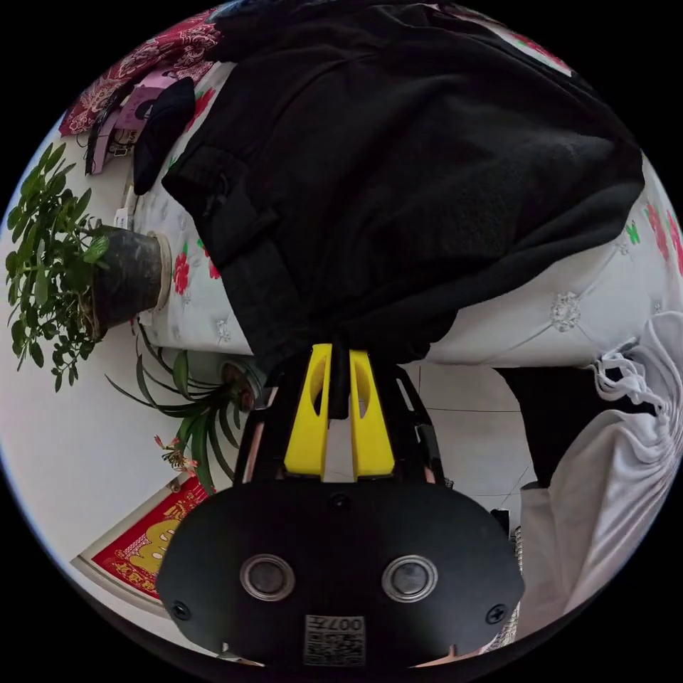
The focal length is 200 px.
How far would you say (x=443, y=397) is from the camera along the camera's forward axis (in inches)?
36.62

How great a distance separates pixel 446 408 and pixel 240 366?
98.6 centimetres

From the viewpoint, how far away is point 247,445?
65 millimetres

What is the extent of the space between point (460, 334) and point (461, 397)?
3.088ft

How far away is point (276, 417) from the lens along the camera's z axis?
7.6 cm

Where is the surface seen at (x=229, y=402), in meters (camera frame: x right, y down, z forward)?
(-0.453, 0.220, 0.698)

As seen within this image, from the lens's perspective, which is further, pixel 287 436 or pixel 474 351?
pixel 474 351

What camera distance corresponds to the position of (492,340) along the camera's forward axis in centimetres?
13.0

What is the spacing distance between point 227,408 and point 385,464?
843 mm

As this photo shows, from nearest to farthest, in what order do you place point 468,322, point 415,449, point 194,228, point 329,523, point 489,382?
point 329,523 → point 415,449 → point 468,322 → point 194,228 → point 489,382

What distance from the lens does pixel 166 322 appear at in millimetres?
329

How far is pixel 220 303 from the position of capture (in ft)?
0.76

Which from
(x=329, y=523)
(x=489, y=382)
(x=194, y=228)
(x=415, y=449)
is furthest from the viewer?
(x=489, y=382)

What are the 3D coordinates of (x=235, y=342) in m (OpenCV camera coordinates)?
(-0.148, -0.005, 0.249)

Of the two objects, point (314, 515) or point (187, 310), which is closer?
point (314, 515)

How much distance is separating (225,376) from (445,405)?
1.06 metres

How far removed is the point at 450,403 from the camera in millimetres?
919

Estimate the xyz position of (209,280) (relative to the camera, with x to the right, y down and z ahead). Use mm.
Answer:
(-187, -91, 232)

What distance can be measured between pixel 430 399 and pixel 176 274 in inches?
43.20

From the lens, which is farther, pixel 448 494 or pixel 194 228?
pixel 194 228

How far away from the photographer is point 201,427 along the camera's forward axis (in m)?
0.55

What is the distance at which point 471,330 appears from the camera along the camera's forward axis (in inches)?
5.31
